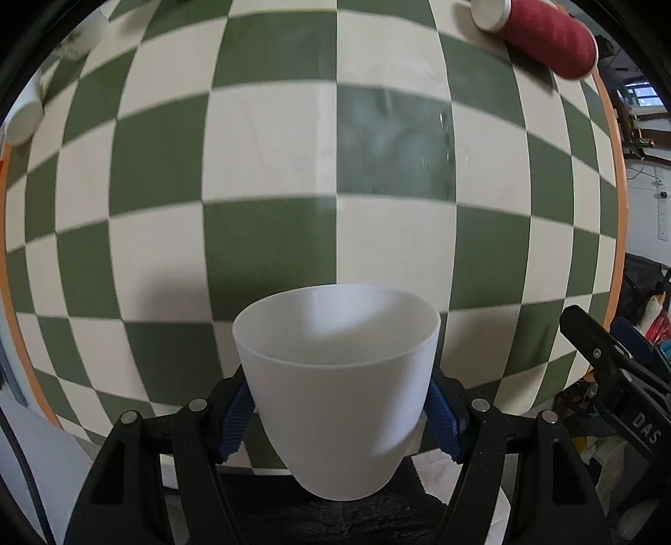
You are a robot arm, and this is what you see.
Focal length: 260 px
greater camera distance (the point at (329,472), the point at (313,268)): the point at (313,268)
d(the point at (329,472), the point at (466,210)): 17.7 cm
the point at (335,65) observed depth: 12.8 cm
real distance the point at (410,70) to the point at (313,472): 24.4 cm
far object the point at (313,472) vs the point at (466,210): the point at (466,210)
the point at (344,186) depth value: 14.9 cm
depth at the point at (410,70): 13.3 cm
